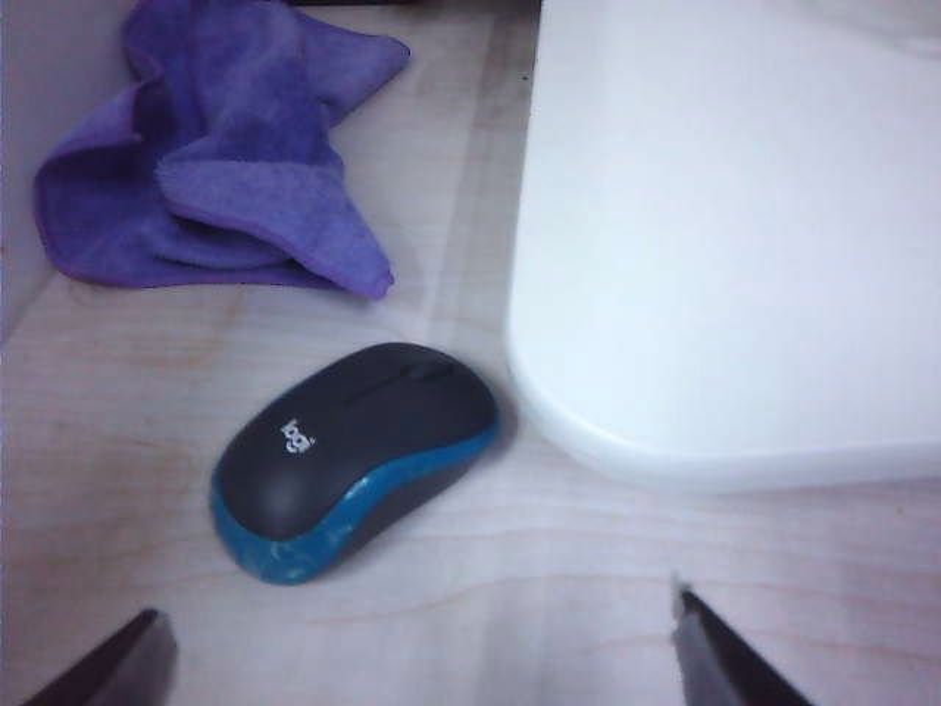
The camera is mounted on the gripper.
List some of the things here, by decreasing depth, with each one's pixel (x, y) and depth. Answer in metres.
purple cloth: [219, 163]; 0.282 m
white board: [727, 275]; 0.197 m
black and blue mouse: [359, 444]; 0.193 m

